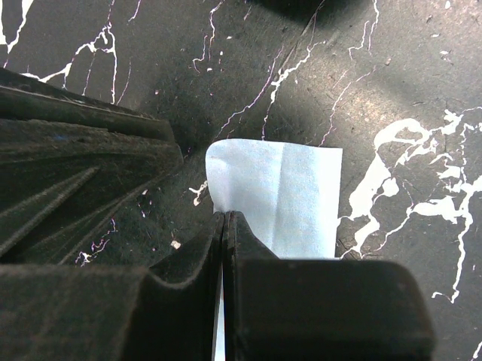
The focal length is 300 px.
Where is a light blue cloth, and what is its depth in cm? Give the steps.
Position in the image: (286, 188)
Edge pixels: (210, 194), (338, 204)
Size in the image = sqrt((338 - 210)^2 + (204 - 194)^2) = 128 px
True size: about 6.3 cm
Distance from the camera = focal length * true size / size in the image = 300 * 6.3 / 128 = 14.8 cm
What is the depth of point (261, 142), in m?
0.143
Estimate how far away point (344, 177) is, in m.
0.139
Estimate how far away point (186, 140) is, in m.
0.150
